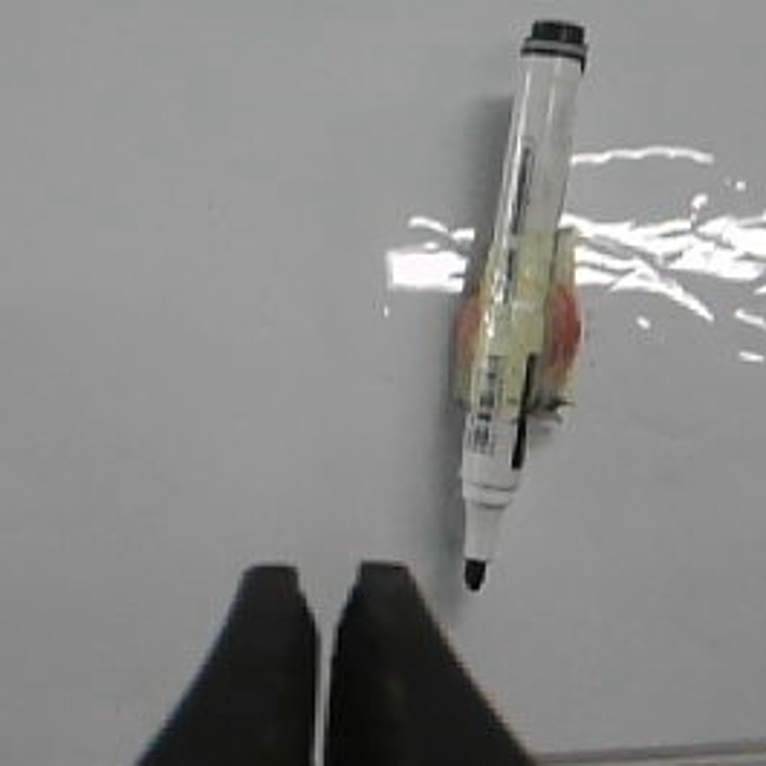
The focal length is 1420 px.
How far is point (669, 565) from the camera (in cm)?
35.3
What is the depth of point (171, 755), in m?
0.085
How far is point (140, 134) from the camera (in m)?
0.353
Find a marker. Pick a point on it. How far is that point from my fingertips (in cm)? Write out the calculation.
Where the fingertips would meet: at (320, 668), depth ~ 11.6 cm
Marker: at (518, 264), depth ~ 32.8 cm
Forward = object depth - fingertip depth = 32.8 - 11.6 = 21.2 cm
Right of the fingertips ~ 4.5 cm
Down from the fingertips ~ -3.3 cm
Distance = sqrt(forward**2 + right**2 + down**2) = sqrt(21.2**2 + 4.5**2 + (-3.3)**2) = 21.9 cm
